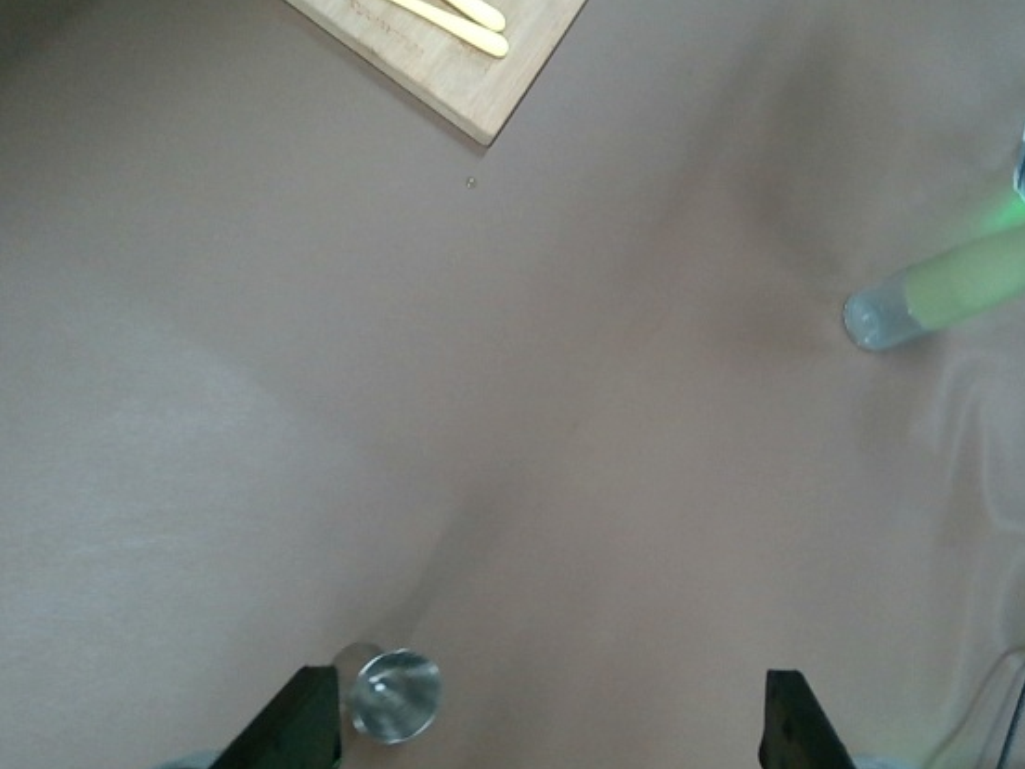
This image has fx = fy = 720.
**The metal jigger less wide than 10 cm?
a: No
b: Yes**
b

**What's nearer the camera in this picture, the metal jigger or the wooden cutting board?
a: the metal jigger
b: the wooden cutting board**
a

